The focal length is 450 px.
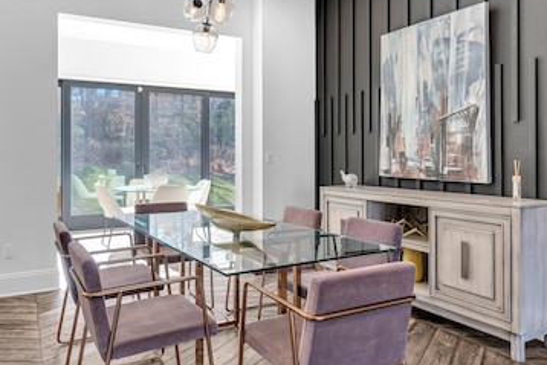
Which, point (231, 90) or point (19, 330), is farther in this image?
point (231, 90)

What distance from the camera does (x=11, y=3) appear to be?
3.59 metres

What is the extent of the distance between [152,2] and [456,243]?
11.2 ft

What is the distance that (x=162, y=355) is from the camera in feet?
8.85

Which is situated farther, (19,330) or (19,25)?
(19,25)

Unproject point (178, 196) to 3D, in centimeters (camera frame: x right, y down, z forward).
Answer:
(-106, 14, 489)

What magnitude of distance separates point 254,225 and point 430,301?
1.49m

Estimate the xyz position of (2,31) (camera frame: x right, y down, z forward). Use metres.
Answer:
(-2.27, -1.27, 3.57)

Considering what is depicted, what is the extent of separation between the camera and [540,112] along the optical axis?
3.02m

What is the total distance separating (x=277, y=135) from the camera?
484 cm

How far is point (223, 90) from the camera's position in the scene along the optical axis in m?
7.57

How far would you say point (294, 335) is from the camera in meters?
1.61

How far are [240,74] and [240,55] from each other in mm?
196

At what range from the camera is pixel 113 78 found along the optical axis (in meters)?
6.64

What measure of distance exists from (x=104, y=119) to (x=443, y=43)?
5014mm

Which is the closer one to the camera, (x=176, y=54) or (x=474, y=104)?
(x=474, y=104)

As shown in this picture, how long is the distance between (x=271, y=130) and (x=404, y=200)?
1.87 metres

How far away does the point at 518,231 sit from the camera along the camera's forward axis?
2646mm

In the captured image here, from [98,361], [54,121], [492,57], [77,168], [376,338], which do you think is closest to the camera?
[376,338]

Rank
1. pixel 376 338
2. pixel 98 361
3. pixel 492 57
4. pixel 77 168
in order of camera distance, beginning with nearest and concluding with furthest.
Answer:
pixel 376 338
pixel 98 361
pixel 492 57
pixel 77 168

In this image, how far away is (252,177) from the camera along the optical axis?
4.89 meters

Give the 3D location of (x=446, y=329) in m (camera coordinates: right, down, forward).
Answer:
(1.18, 1.00, 3.26)

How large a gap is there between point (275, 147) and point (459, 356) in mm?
2691
